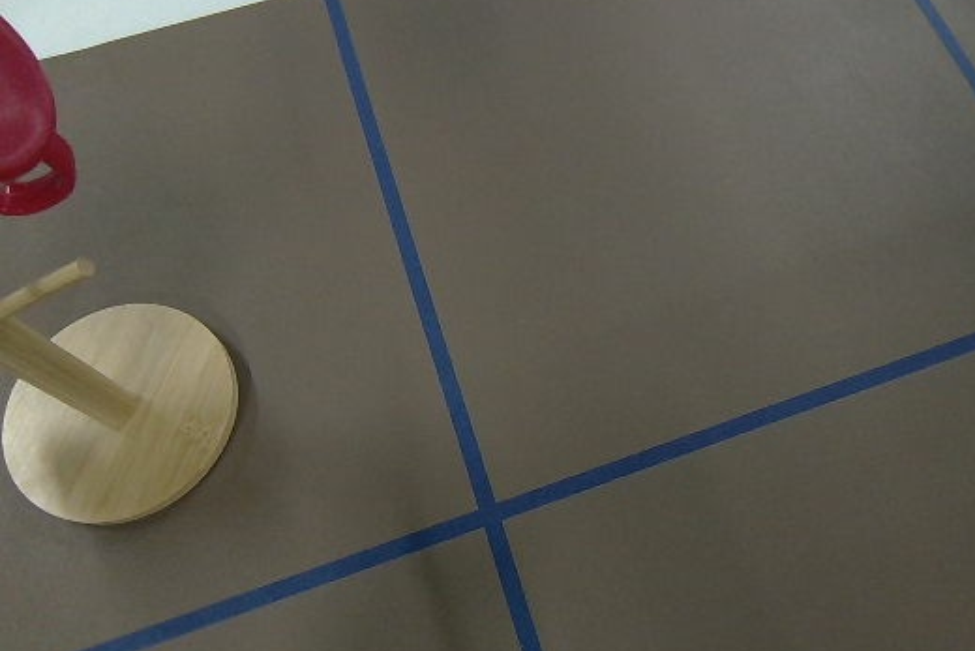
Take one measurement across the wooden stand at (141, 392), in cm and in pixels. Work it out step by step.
Real size ≈ 12.8 cm
Endpoints: (12, 392), (237, 392)
Size in the image = 237 − 12 = 225 px
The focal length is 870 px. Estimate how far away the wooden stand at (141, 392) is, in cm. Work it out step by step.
Distance from the camera = focal length × real size ÷ size in the image = 870 × 12.8 ÷ 225 = 49.5 cm
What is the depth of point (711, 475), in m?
0.490
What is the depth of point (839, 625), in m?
0.459
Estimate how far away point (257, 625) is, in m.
0.457
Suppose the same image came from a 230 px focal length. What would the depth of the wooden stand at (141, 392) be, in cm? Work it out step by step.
Distance from the camera = focal length × real size ÷ size in the image = 230 × 12.8 ÷ 225 = 13.1 cm
